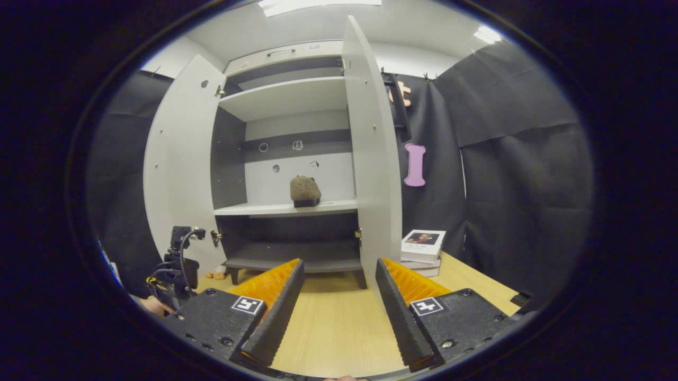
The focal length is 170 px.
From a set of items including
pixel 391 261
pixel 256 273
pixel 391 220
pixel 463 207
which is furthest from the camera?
pixel 463 207

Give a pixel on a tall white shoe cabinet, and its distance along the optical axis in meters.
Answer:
(286, 158), 0.696 meters

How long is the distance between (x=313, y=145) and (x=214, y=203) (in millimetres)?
476

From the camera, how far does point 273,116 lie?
2.165 ft

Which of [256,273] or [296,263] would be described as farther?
[256,273]

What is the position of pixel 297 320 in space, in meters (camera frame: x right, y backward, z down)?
(-0.108, -0.308, 0.366)

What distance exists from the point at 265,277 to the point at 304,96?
2.128 feet

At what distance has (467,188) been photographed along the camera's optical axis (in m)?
0.893

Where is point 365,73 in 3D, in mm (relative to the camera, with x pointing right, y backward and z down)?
(42, -211, -228)

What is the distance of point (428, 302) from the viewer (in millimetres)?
63

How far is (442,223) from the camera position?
970 mm

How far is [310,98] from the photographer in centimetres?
54.3

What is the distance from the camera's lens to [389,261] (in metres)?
0.132

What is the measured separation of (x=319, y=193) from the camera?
0.470 meters

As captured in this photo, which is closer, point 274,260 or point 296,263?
point 296,263

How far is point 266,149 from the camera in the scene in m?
0.688

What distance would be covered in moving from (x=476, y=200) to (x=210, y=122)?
142.4cm

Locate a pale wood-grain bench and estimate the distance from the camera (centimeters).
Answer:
(333, 323), 30.1 centimeters

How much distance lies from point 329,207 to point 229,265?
396 mm
